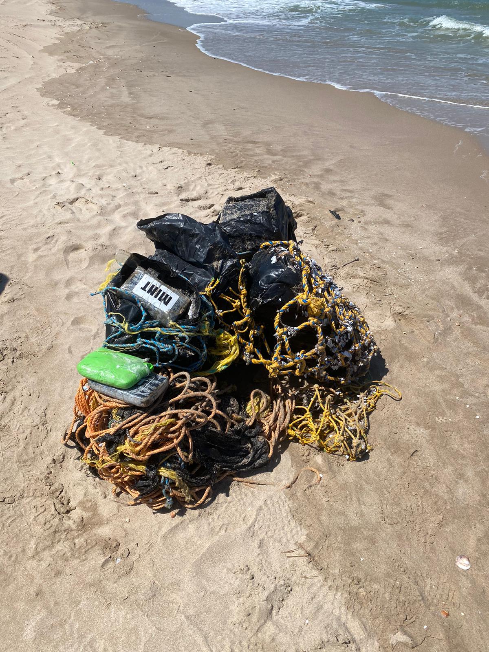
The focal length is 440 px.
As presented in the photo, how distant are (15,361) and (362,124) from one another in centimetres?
725

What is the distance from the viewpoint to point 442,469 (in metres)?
2.80

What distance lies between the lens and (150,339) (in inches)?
106

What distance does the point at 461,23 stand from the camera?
14672 mm

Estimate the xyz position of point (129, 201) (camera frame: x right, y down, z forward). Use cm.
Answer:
(-136, -148, 520)

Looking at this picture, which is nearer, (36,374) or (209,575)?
(209,575)

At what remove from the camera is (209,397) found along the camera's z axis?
259 centimetres

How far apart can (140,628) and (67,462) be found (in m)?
1.04

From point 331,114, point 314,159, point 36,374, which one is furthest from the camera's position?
point 331,114

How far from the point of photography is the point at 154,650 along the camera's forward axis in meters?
2.03

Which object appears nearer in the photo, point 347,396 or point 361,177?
point 347,396

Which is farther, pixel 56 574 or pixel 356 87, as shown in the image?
pixel 356 87

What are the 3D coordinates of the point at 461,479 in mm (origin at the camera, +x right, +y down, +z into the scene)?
(1359, 964, 2754)

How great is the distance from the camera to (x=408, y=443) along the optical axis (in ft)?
9.62

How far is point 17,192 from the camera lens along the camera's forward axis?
5094mm

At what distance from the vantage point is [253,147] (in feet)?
22.6

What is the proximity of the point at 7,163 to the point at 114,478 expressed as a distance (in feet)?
16.1

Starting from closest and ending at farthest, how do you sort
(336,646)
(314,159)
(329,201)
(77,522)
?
(336,646)
(77,522)
(329,201)
(314,159)

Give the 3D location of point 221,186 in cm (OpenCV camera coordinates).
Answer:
(-30, -179, 566)

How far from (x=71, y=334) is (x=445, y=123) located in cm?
769

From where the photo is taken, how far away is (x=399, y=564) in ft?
7.73

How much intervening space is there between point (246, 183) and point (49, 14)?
1424 cm

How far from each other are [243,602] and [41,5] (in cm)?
2072
